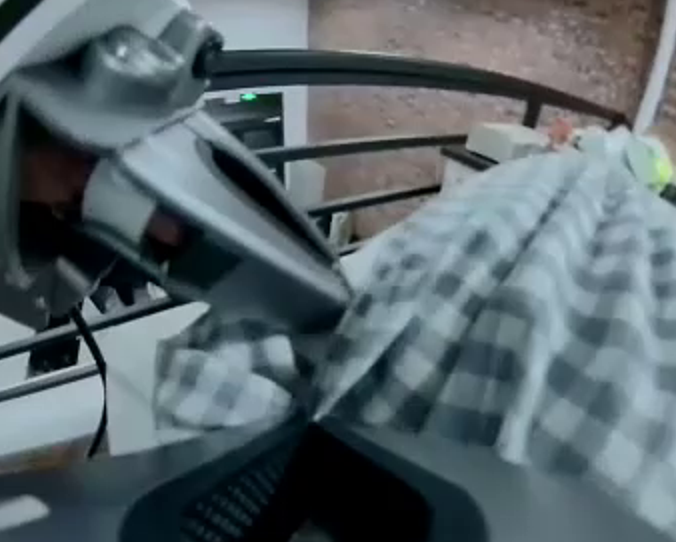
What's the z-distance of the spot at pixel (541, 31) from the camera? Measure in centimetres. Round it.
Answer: 199 centimetres
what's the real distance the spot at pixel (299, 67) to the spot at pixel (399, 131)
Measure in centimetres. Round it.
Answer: 392 centimetres
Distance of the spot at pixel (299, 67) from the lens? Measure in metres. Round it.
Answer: 0.56 metres
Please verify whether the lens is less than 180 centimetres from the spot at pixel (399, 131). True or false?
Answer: false
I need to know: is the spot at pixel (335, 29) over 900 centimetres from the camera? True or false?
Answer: false
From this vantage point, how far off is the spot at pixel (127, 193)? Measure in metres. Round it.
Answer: 0.06 metres
